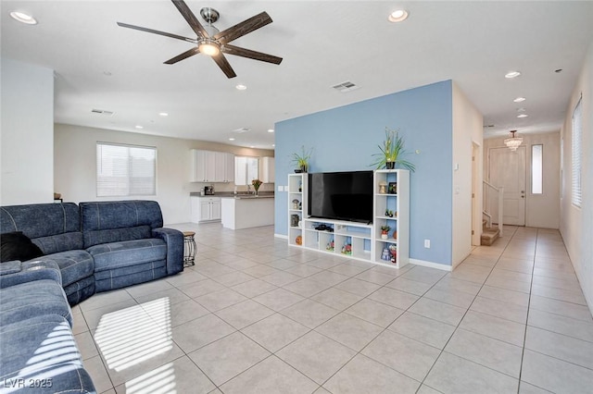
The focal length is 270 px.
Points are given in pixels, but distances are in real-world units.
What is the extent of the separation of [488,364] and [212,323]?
2234mm

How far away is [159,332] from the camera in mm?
2361

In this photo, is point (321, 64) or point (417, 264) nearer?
point (321, 64)

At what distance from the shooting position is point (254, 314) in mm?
2684

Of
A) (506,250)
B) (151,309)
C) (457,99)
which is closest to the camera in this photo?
(151,309)

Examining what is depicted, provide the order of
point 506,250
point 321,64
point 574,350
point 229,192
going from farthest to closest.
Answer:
point 229,192 > point 506,250 > point 321,64 > point 574,350

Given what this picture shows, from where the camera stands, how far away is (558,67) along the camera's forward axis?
3.48 m

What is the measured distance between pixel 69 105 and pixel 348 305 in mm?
6182

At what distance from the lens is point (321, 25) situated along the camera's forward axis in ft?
8.54

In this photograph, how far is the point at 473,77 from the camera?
3795 mm

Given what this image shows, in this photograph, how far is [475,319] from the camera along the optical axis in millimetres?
2588

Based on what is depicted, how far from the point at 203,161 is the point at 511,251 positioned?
27.7 ft

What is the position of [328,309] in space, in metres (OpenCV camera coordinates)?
(0.33, 1.16, 2.79)

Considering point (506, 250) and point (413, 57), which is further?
point (506, 250)

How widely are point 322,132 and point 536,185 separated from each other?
6.94 meters

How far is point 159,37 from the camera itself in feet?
9.32

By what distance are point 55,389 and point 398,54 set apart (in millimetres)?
3812

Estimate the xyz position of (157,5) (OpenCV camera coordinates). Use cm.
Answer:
(-119, -164, 232)

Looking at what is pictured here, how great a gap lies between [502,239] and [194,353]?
7.05m

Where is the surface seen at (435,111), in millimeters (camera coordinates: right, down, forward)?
(2076, -1285, 4062)

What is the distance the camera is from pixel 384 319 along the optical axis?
2580mm

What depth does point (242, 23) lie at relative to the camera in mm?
2141

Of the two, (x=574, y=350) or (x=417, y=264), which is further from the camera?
(x=417, y=264)
